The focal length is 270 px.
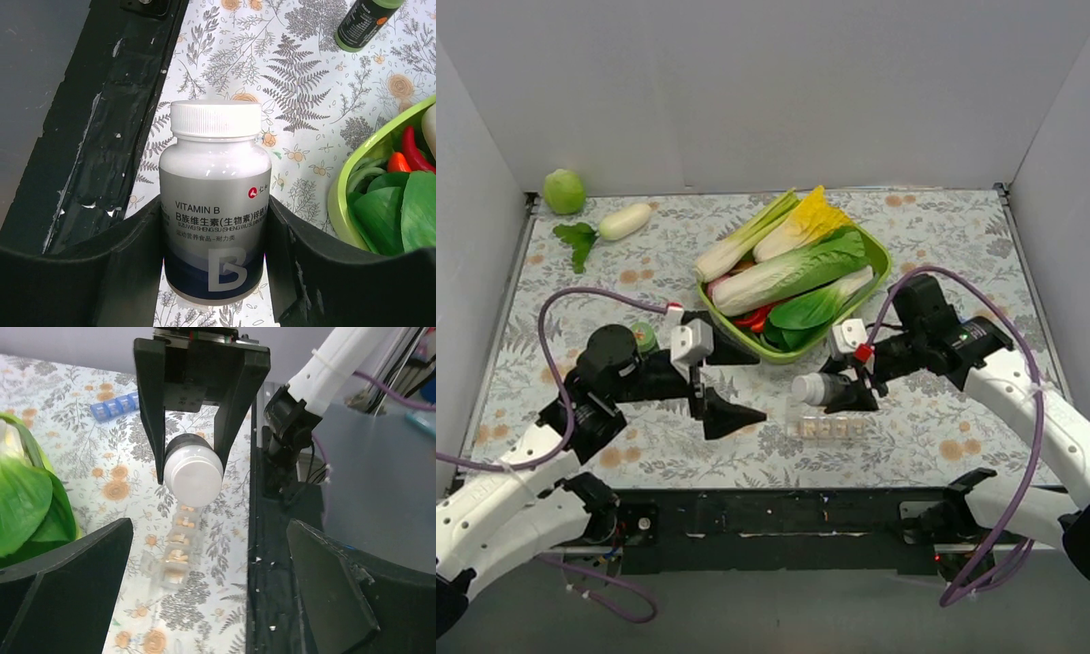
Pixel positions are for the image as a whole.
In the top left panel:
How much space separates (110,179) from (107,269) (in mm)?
284

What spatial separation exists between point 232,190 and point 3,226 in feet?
1.076

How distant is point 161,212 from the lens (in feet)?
0.400

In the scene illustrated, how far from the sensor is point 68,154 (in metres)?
0.329

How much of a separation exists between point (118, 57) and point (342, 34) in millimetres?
322

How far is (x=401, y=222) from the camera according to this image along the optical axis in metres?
0.213

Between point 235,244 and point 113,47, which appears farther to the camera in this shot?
point 113,47

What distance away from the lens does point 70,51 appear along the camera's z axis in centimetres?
36.6

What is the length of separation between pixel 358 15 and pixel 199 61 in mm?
219

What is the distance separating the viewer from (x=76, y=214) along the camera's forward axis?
315 millimetres

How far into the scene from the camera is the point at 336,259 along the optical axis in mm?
61

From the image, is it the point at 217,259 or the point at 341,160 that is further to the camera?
the point at 341,160

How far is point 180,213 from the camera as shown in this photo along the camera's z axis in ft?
0.351

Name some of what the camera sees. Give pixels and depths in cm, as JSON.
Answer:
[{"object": "white bottle", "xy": [213, 204], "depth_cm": 10.2}]

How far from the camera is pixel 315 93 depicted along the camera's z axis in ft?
1.239

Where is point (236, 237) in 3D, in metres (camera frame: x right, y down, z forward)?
(0.007, 0.028, 0.107)

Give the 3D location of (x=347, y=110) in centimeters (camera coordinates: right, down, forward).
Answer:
(18.1, -8.0, 37.5)

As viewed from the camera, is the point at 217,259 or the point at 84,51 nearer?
the point at 217,259
